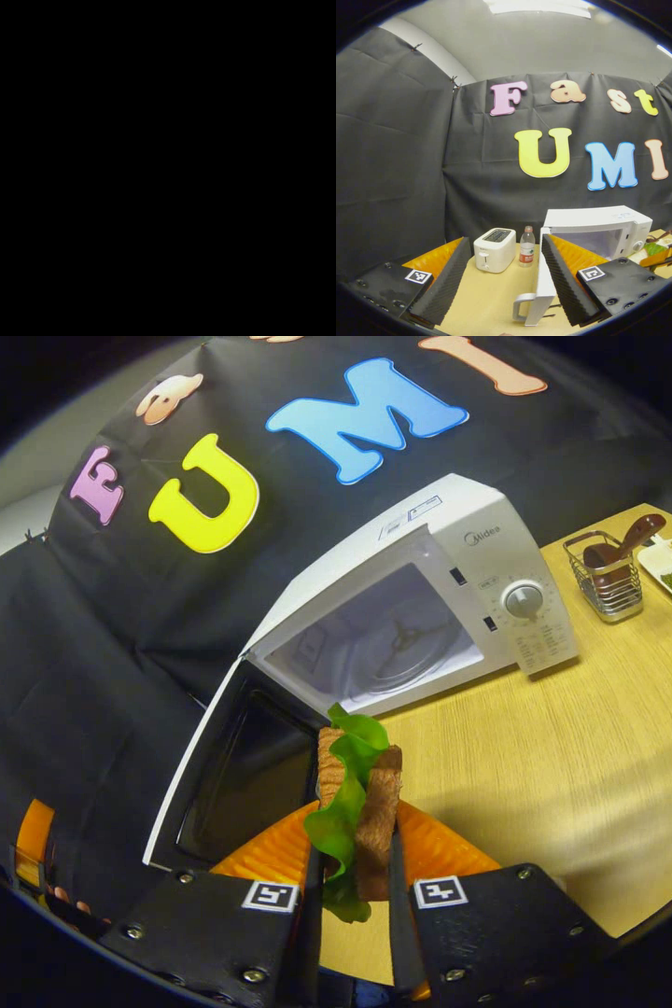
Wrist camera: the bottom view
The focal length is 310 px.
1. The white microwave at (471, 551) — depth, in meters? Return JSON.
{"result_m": 0.226}
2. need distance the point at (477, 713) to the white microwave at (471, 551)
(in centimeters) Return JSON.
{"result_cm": 23.2}
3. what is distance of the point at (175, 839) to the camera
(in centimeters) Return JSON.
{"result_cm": 20.7}
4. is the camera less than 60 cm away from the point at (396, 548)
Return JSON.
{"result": true}
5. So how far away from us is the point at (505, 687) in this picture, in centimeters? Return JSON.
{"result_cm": 34.6}
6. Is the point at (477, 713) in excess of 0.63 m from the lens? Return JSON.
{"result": false}
